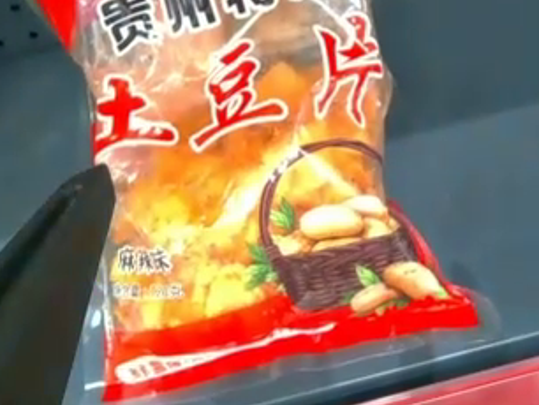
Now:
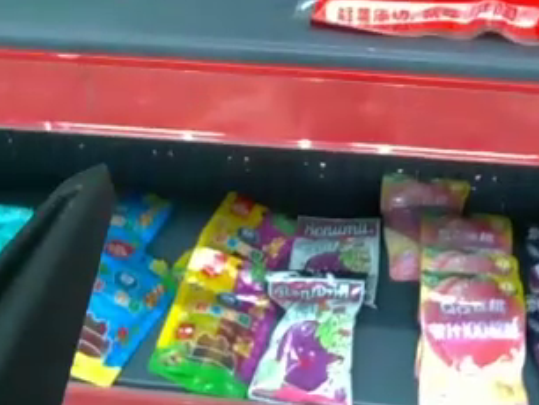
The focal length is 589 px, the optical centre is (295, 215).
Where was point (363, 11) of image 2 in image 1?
[155, 371]
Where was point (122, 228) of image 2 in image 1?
hidden
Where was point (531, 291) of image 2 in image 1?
hidden
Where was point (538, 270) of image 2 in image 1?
hidden
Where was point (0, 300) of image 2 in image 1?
on the gripper
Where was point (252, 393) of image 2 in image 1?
out of view
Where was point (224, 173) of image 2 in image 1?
hidden
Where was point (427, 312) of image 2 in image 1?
hidden
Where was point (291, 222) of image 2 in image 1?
hidden
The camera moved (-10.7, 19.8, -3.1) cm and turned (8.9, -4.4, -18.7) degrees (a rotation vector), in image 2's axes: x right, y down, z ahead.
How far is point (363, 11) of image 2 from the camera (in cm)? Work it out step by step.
Match in image 1: (155, 371)
Lens distortion: small
Corrected for the turn = (155, 371) rotated by (-8.9, 4.4, 18.7) degrees = (137, 420)
Shift in y = 420 - 11 = 409 px
Pixels from centre = 420 - 215 = 205 px
Depth = (focal length * move down - pixels from centre * move ahead) / shift = (589 * 19.8 - 205 * (-3.1)) / 409 = (11662.2 - (-635.5)) / 409 = 12297.7 / 409 = 30.1 cm
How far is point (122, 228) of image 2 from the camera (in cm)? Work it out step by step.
Match in image 1: hidden, so can't triangulate
Estimated depth ≈ 71.0 cm
